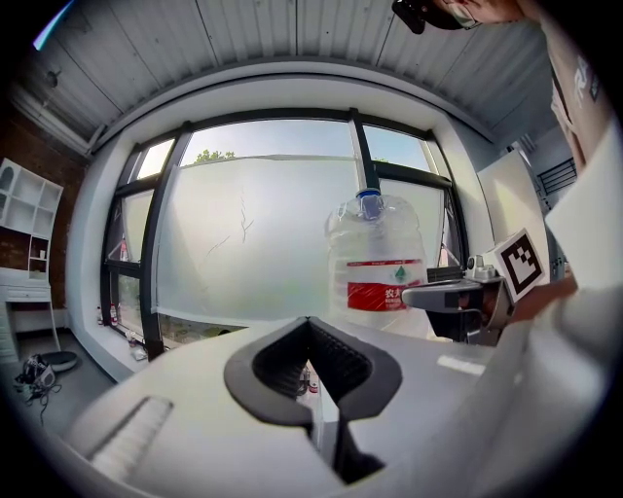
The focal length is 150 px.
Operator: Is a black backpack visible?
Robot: no
